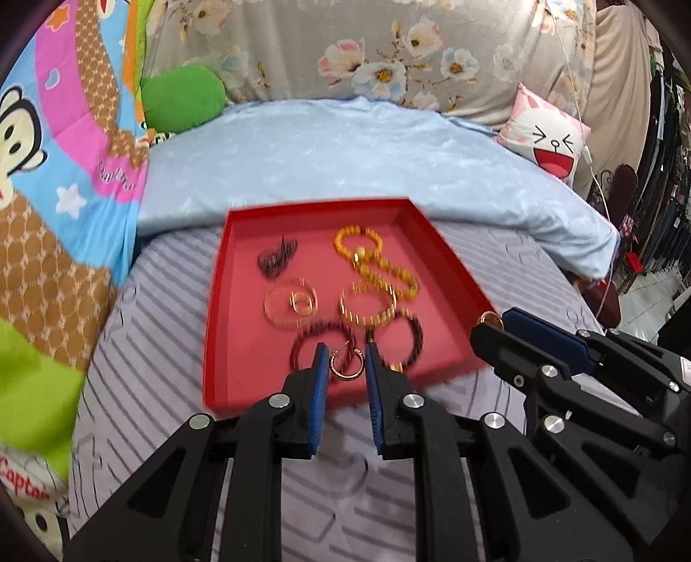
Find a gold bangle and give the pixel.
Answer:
(367, 309)

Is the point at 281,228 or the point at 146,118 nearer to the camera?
the point at 281,228

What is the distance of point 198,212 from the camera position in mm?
323

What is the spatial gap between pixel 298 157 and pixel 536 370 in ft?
1.617

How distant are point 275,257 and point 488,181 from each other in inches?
18.51

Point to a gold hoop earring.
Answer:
(346,368)

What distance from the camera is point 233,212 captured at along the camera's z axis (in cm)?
30.3

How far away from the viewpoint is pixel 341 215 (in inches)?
13.55

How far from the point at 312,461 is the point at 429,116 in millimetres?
1092

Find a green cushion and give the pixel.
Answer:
(184,102)

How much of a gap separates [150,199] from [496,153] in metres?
0.955

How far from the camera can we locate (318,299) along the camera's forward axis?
273 millimetres

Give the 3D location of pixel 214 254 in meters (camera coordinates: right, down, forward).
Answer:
(-0.169, -0.035, 0.313)

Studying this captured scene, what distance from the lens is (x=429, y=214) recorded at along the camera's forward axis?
381 millimetres

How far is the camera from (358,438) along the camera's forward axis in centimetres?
17.9

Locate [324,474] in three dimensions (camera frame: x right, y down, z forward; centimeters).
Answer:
(-1.6, 14.1, 15.7)

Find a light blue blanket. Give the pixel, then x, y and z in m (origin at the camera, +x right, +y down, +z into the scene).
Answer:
[346, 151], at (0.001, -0.263, 0.498)

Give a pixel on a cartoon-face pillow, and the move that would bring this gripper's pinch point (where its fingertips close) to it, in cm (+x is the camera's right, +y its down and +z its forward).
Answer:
[549,138], offset (79.2, -58.8, 56.4)

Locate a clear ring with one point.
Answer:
(295, 303)

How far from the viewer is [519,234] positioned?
414 millimetres

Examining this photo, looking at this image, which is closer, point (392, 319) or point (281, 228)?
point (392, 319)

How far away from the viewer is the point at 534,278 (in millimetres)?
322

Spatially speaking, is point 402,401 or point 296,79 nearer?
point 402,401
